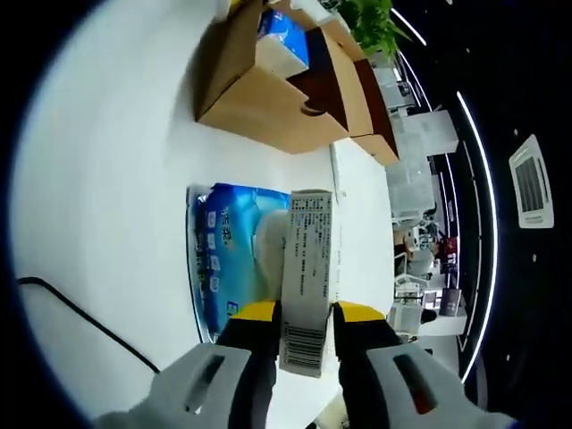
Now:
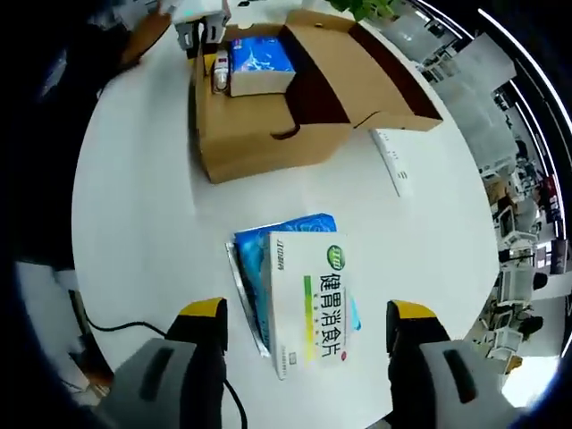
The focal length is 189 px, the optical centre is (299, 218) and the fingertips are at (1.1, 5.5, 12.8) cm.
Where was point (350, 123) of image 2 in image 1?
[348, 132]
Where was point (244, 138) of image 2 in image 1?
[283, 90]
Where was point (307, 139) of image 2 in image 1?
[313, 127]
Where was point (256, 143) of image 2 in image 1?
[285, 102]
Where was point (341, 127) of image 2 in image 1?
[342, 131]
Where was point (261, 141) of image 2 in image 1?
[290, 103]
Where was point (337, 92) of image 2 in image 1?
[343, 103]
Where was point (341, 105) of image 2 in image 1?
[345, 114]
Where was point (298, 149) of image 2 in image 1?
[295, 131]
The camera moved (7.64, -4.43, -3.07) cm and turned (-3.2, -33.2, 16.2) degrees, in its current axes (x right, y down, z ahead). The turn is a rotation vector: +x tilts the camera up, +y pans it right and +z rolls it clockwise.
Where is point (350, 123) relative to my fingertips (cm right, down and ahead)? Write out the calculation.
In image 1: (348, 132)
Lens distortion: significant, but it mostly cancels in the depth
Without the rotation = (348, 132) rotated by (3.2, 33.2, -16.2) degrees = (463, 49)
Parallax in x = 463 - 350 = 113 px
Pixels from centre = 463 - 299 = 164 px
Depth = (focal length · move right - pixels from centre · move ahead) / parallax = (189 · 7.64 - 164 · (-3.07)) / 113 = (1443.96 - (-503.48)) / 113 = 1947.44 / 113 = 17.2 cm
Right of the camera ≈ 5.3 cm
Down from the camera ≈ -9.7 cm
Offset = (right, down, depth) - fingertips = (5.3, -9.7, 17.2) - (1.1, 5.5, 12.8) = (4.2, -15.2, 4.4) cm
Would closing now pinch that exact spot? no
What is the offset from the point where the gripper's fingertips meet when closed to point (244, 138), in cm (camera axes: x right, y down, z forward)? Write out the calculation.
In image 1: (283, 90)
Lens distortion: significant, but it mostly cancels in the depth
Without the rotation = (283, 90) rotated by (3.2, 33.2, -16.2) degrees = (357, 59)
Parallax in x = 357 - 244 = 113 px
Pixels from centre = 357 - 299 = 58 px
Depth = (focal length · move right - pixels from centre · move ahead) / parallax = (189 · 7.64 - 58 · (-3.07)) / 113 = (1443.96 - (-178.06)) / 113 = 1622.02 / 113 = 14.4 cm
Right of the camera ≈ -4.6 cm
Down from the camera ≈ -6.6 cm
Offset = (right, down, depth) - fingertips = (-4.6, -6.6, 14.4) - (1.1, 5.5, 12.8) = (-5.7, -12.1, 1.6) cm
Would closing now pinch that exact spot? no
